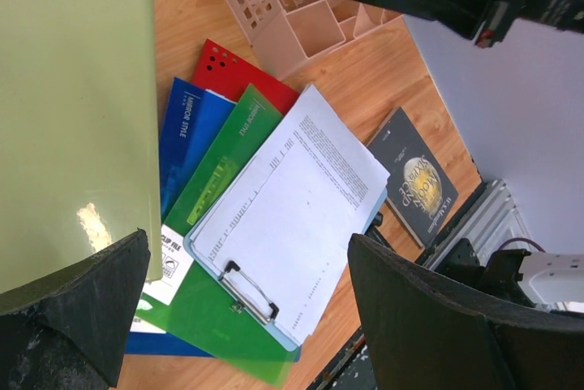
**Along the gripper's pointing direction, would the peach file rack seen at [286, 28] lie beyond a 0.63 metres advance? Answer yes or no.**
No.

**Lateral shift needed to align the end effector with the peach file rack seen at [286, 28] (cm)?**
4.5 right

